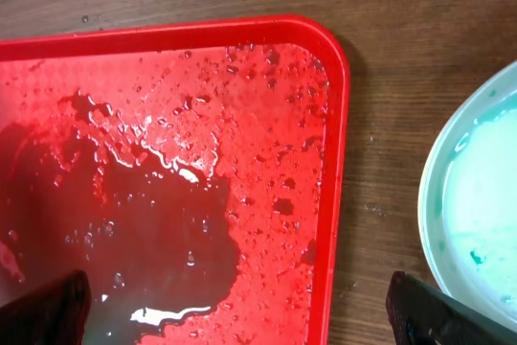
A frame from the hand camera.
how to center the jaws on the red tray at pixel (263,120)? left or right, up or down, how much Answer: 1.8cm right / 1.0cm up
would 8cm of forward travel leave the gripper short of the red tray at pixel (263,120)
(yes/no) Answer: yes
